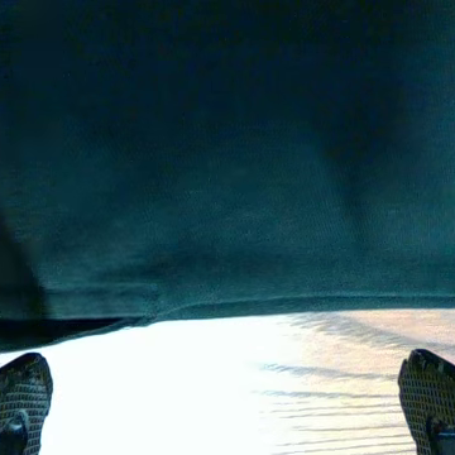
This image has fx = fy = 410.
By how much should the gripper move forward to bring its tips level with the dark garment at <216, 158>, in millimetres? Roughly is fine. 30 mm
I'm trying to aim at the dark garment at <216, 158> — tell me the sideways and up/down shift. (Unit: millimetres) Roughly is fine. 2 mm left, 42 mm up
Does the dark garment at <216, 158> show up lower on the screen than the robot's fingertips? no
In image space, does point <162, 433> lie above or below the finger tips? below
